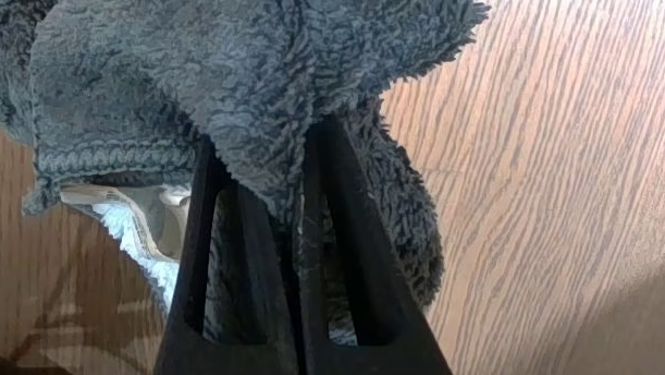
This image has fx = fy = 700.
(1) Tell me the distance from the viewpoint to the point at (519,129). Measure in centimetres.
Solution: 52.0 cm
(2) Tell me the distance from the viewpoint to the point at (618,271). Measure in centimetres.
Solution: 58.9 cm
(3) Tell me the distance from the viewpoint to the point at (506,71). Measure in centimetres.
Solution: 49.8 cm
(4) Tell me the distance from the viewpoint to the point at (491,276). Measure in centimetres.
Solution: 57.4 cm
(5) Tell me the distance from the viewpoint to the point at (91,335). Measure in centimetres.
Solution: 54.7 cm
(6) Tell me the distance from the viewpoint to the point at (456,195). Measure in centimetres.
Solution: 53.7 cm
